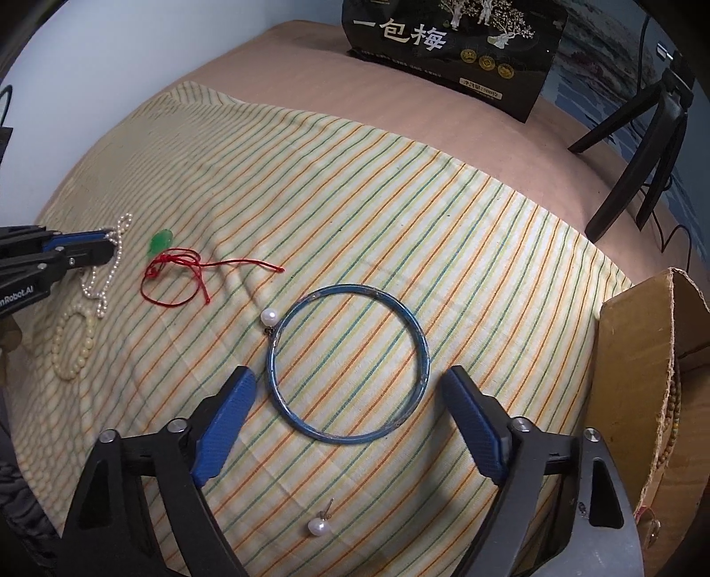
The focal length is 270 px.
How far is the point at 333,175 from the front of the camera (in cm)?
15.2

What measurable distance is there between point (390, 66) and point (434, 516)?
0.385 meters

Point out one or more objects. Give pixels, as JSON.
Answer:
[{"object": "blue bangle", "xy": [417, 337]}]

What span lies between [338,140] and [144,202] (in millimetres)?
150

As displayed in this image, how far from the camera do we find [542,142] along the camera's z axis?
18.7 centimetres

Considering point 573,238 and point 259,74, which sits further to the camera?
point 259,74

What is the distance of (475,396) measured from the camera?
0.086 meters

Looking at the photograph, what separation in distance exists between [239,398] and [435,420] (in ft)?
0.261

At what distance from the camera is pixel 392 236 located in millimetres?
136

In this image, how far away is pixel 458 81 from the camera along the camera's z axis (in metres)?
0.201

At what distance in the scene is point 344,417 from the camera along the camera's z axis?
0.343 feet

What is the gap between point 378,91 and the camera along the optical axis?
0.662 feet

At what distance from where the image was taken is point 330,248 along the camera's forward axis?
134mm

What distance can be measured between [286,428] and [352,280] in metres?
0.073

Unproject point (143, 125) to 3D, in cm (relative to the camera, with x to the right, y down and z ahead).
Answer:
(-23.4, -19.3, 19.8)

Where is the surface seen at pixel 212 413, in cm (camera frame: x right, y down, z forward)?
(-4.5, 3.9, 7.5)

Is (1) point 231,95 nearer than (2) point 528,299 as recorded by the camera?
No
